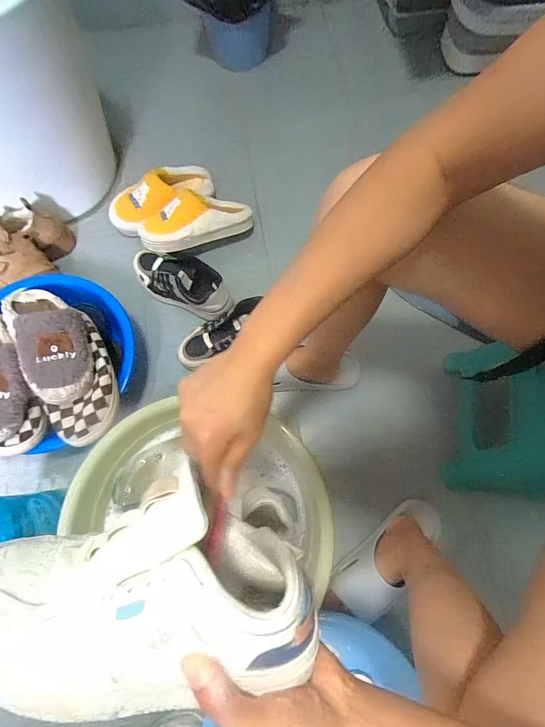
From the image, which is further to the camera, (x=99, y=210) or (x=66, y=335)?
(x=99, y=210)

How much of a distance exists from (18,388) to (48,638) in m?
0.482

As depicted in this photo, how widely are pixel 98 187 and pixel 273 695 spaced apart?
1.167 m

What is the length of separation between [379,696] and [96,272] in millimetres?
899

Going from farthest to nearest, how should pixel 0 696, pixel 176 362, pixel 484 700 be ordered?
pixel 176 362 → pixel 484 700 → pixel 0 696

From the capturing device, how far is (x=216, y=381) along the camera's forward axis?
30.0 cm

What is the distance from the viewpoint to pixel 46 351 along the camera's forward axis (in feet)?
1.909

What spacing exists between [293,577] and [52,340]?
1.801 ft

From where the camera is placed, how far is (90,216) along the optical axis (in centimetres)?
84.9

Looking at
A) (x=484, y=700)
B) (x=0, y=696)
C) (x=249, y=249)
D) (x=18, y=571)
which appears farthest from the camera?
(x=249, y=249)

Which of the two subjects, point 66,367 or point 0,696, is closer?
point 0,696

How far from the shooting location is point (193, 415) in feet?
0.968

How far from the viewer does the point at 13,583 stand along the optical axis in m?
0.225

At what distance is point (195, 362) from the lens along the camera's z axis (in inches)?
28.07

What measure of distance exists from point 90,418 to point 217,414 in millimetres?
396

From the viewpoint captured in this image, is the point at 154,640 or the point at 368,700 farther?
the point at 368,700

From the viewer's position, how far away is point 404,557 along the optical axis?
1.808 feet

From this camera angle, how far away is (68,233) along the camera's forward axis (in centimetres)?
82.0

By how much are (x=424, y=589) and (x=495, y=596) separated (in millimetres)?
299

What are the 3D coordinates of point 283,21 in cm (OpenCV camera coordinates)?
(2.9, -88.3, 90.7)

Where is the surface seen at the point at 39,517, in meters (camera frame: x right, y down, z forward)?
(-0.385, 0.254, 0.581)

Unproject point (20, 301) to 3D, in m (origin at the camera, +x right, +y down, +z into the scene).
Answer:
(-0.470, -0.116, 0.656)

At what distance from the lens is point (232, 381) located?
297 millimetres
